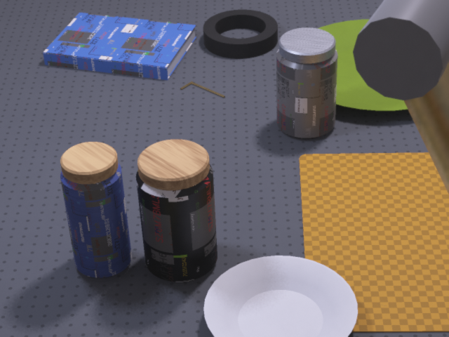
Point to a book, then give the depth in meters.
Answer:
(121, 45), 1.392 meters

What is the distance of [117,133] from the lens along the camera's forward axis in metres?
1.242

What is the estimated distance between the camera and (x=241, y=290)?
978mm

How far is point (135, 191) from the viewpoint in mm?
1140

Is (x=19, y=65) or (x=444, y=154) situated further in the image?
(x=19, y=65)

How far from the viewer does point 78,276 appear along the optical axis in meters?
1.021

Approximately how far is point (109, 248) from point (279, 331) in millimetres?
196

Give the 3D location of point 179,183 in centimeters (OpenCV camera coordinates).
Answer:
(-4.4, 1.5, 93.0)

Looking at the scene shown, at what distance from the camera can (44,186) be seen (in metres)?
1.155

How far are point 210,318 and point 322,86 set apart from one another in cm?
36.5

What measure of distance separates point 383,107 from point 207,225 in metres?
0.372

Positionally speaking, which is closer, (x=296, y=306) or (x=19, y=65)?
(x=296, y=306)

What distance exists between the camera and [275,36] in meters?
1.407

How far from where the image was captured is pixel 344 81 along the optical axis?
4.330 ft

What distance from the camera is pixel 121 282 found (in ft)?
3.317

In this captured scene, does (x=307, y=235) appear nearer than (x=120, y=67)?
Yes

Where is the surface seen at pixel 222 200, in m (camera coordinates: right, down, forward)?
(-0.003, 0.037, 1.120)

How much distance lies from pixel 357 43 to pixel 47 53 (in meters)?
0.797
